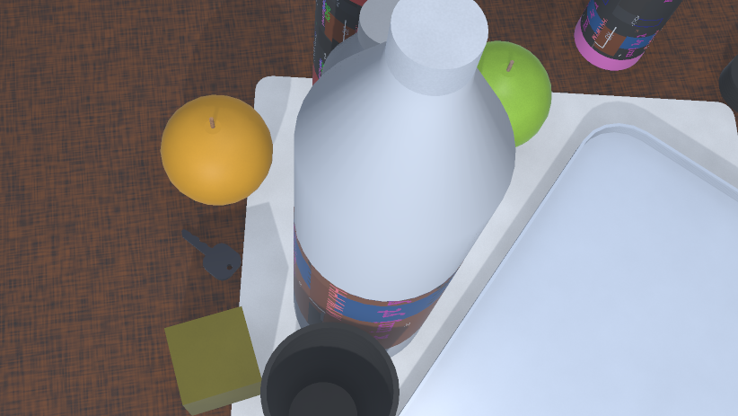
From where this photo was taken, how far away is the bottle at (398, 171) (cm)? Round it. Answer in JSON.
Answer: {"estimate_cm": 28}
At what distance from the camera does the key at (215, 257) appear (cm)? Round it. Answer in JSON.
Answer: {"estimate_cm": 53}
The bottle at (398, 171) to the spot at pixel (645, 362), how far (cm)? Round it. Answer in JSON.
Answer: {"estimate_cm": 33}
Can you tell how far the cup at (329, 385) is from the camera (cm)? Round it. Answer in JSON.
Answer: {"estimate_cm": 51}
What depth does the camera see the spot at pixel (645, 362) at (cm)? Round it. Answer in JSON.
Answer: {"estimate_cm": 53}
